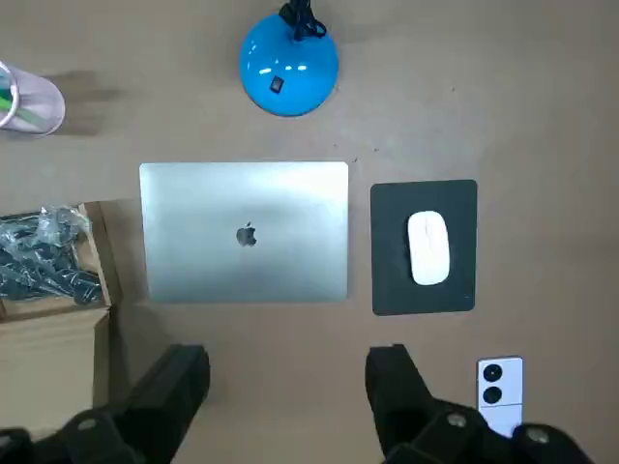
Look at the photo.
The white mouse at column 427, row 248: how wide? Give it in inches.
approx. 2.3 in
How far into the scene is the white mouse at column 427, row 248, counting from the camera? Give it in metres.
approx. 0.551 m
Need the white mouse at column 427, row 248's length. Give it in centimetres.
approx. 11.2 cm
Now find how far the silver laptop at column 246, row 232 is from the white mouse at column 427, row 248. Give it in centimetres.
approx. 27.1 cm
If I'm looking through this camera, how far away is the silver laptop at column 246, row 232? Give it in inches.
approx. 22.1 in
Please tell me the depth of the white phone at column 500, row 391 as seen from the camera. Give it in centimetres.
approx. 61.3 cm
